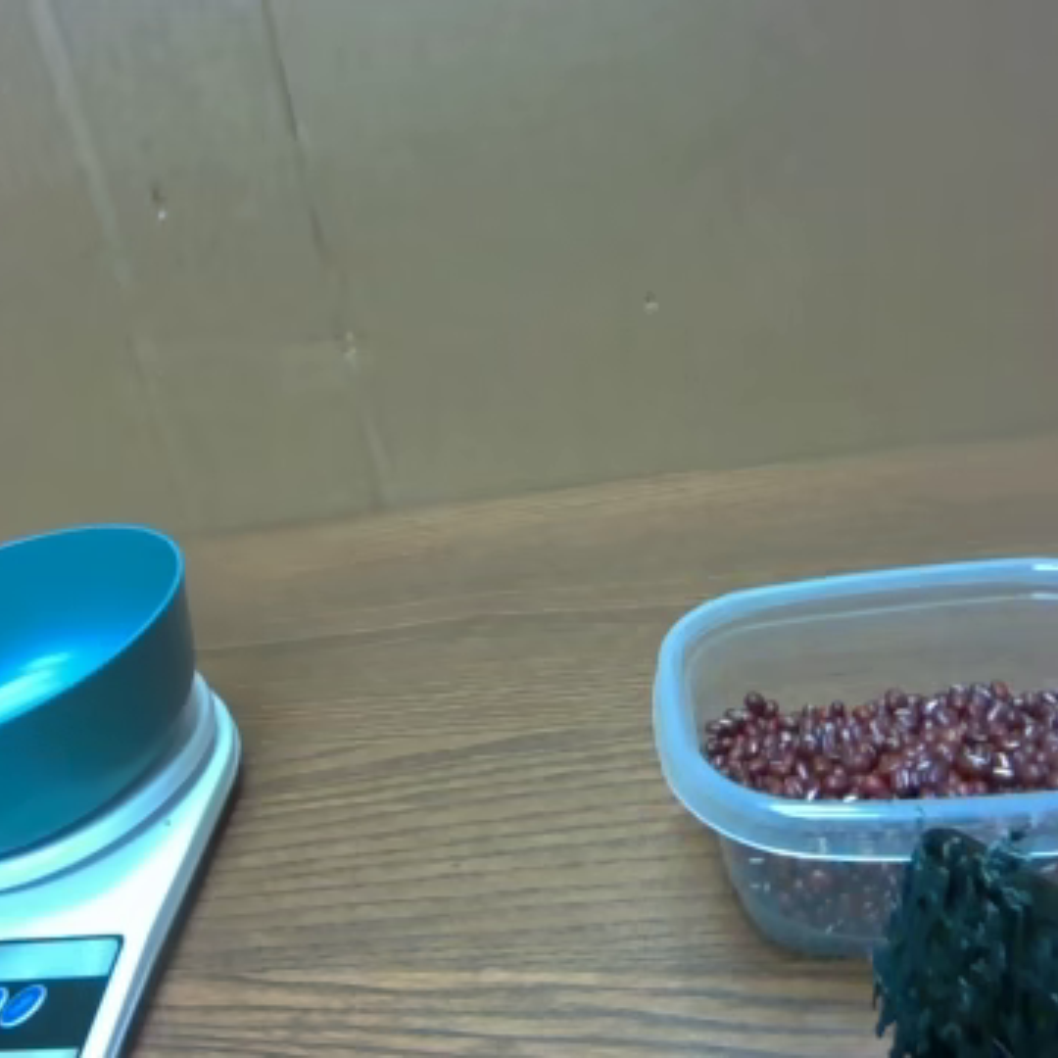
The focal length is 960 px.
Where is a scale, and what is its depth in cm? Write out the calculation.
Location: (86, 894)
Edges: (26, 847), (180, 913)
Span in the image = √((180 - 26)² + (913 - 847)²) = 168 px
Physical span ≈ 6.2 cm
Distance = focal length · physical span / span in the image = 960 · 6.2 / 168 = 35.4 cm
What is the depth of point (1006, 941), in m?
0.078
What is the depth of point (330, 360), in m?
0.618
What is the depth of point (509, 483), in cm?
63.7
